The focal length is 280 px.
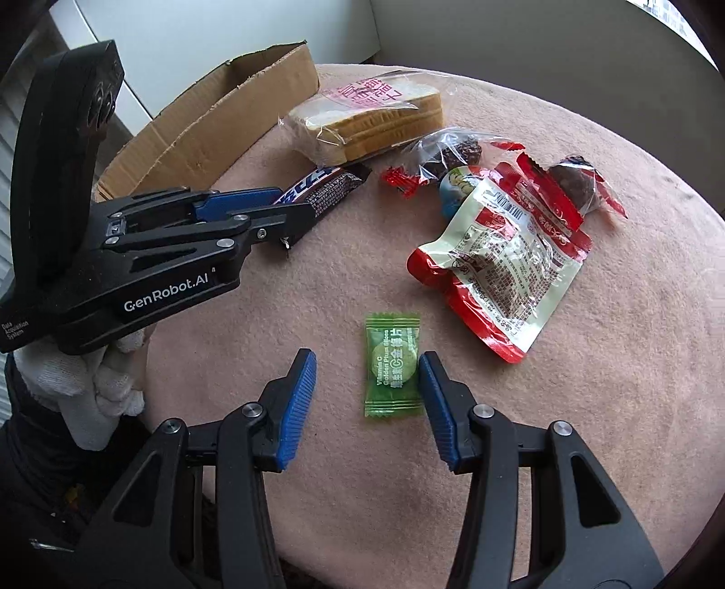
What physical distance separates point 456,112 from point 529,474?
0.850 ft

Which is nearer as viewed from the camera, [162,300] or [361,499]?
[162,300]

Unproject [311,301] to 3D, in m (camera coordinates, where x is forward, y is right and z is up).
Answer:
(0.147, -0.027, -0.008)

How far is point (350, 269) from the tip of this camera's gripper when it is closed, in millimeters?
51

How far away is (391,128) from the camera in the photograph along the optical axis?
0.498 ft

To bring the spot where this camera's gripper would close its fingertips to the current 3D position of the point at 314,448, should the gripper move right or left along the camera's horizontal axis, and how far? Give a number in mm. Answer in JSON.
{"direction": "left", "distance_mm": 24}

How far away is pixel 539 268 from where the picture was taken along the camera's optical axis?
0.126 m

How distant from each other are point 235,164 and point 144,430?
23.6 cm

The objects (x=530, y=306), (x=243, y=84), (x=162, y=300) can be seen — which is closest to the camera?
(x=162, y=300)

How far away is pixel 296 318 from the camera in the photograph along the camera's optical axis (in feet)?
0.475

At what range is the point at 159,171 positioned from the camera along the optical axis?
0.520 ft

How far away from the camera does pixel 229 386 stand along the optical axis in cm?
13.5

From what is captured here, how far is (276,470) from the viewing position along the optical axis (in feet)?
0.199

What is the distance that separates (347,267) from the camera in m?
0.151

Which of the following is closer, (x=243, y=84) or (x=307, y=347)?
(x=307, y=347)

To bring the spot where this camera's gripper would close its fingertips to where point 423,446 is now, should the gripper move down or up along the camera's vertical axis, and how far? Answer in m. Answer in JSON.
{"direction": "down", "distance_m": 0.034}

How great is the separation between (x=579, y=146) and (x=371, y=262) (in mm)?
207

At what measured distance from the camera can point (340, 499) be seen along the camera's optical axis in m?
0.101

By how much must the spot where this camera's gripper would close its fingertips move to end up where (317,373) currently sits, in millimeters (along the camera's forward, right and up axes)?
(1, -23, -6)

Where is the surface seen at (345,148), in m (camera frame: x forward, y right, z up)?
(0.149, -0.011, 0.080)

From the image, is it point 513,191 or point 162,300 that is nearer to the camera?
point 162,300

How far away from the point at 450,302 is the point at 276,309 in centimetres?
9.2

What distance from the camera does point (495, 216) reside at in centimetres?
12.9

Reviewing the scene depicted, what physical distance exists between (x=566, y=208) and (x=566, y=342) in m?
0.069

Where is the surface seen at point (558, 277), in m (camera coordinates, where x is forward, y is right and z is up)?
(0.125, 0.106, 0.005)

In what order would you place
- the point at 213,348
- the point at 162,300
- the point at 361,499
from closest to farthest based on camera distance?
1. the point at 162,300
2. the point at 361,499
3. the point at 213,348

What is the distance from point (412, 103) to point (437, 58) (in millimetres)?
642
